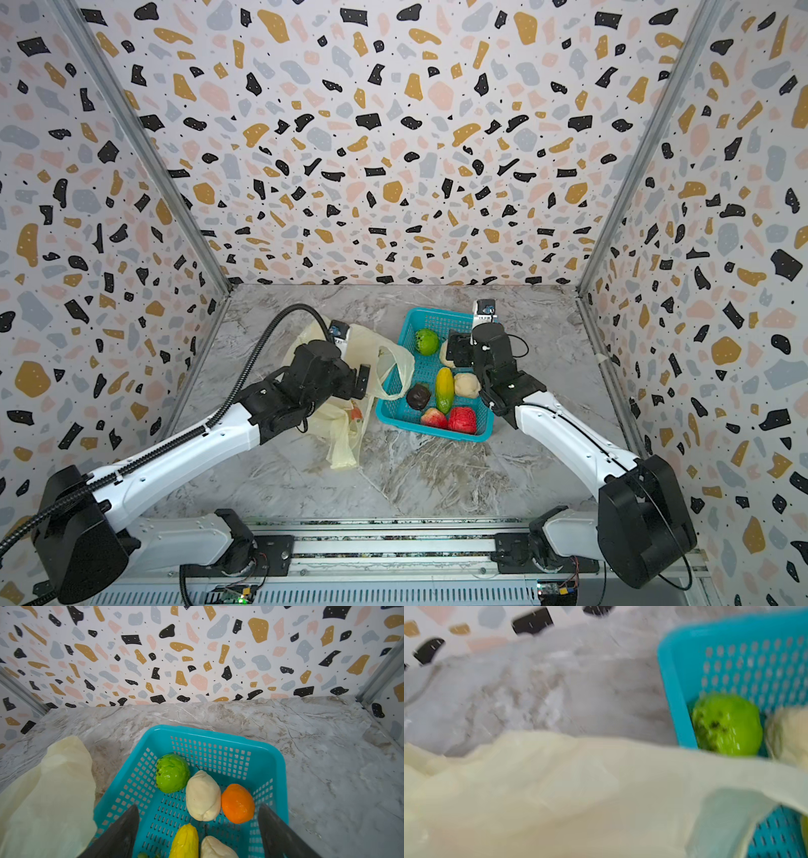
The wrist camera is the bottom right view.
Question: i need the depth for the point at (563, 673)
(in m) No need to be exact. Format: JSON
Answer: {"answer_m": 0.46}

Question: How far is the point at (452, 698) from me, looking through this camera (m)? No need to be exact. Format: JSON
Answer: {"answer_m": 0.44}

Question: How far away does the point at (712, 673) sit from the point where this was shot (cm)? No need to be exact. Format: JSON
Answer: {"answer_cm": 35}

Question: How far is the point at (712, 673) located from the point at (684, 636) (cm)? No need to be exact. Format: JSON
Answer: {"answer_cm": 5}

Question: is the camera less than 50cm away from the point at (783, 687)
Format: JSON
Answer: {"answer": true}

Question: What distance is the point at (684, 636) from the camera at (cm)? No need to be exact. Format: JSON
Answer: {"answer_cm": 32}

